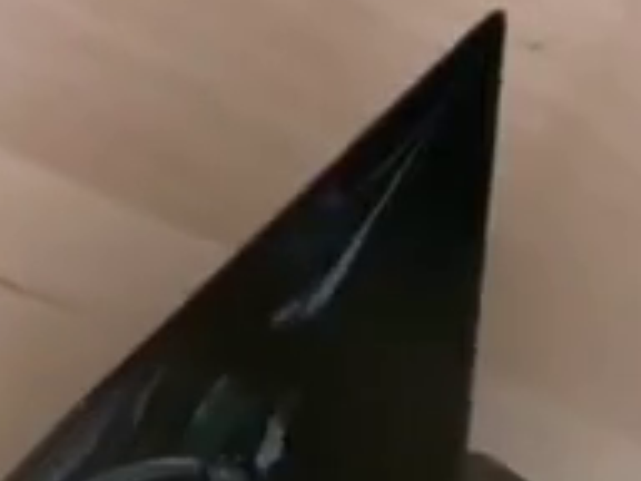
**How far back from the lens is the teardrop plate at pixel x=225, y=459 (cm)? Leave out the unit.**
9.2

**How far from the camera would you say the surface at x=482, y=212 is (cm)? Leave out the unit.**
9.1

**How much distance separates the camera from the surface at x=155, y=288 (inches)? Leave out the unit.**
4.0

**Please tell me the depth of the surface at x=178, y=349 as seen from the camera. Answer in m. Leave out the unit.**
0.092

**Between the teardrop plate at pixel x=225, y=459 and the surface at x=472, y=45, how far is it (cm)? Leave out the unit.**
4.1

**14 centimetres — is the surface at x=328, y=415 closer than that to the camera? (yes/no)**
Yes

